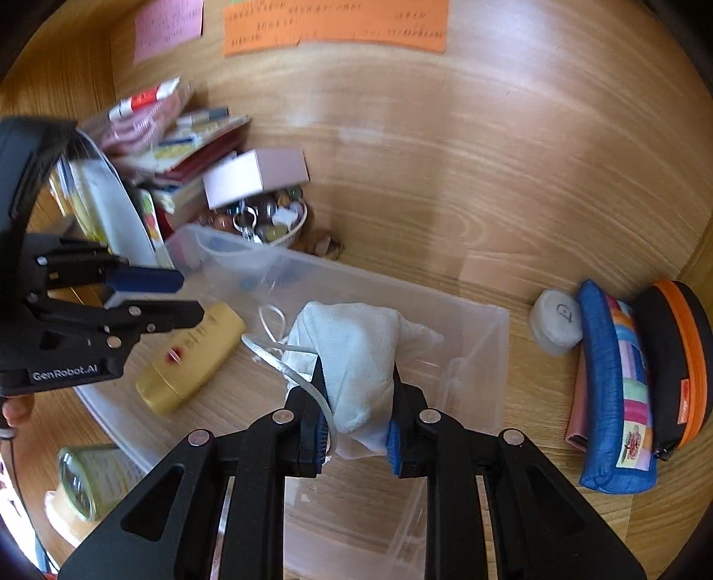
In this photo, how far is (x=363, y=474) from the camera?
15.4 cm

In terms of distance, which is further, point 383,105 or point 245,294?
point 245,294

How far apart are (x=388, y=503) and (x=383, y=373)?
12.2 centimetres

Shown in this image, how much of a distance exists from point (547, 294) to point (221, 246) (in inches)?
12.07

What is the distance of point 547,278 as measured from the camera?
0.230 m

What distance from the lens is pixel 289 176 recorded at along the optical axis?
0.733 ft

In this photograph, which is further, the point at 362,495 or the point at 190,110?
the point at 190,110

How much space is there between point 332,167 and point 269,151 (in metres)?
0.067

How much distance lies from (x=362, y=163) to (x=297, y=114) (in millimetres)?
78

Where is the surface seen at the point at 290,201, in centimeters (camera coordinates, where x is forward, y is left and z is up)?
(24.5, 5.8, 8.9)

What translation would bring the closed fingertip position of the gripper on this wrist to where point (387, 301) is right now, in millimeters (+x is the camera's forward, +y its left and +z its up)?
(43, -21, 34)

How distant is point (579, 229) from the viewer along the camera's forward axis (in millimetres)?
181

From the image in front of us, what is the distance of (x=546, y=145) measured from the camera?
15.1 cm

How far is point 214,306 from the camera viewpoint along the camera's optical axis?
204 mm

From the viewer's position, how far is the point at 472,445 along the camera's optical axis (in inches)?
2.70

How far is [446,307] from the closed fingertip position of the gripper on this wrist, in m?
0.071

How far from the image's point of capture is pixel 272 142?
23.9cm

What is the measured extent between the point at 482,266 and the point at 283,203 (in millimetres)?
203

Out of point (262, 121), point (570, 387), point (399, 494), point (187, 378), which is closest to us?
point (399, 494)

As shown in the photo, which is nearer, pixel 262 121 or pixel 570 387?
pixel 570 387

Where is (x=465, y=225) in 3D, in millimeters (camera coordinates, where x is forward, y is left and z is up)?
(233, -104, 66)

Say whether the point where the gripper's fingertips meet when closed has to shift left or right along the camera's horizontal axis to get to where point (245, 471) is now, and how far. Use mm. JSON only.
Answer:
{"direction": "left", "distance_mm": 27}

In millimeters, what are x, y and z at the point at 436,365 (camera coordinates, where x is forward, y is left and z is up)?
(202, -65, -53)

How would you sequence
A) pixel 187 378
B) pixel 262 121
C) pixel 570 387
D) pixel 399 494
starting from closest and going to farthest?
1. pixel 399 494
2. pixel 187 378
3. pixel 570 387
4. pixel 262 121

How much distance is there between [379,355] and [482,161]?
18.8 centimetres

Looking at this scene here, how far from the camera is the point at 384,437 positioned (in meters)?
0.084

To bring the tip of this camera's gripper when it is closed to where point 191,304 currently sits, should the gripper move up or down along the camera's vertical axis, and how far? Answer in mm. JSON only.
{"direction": "up", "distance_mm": 32}
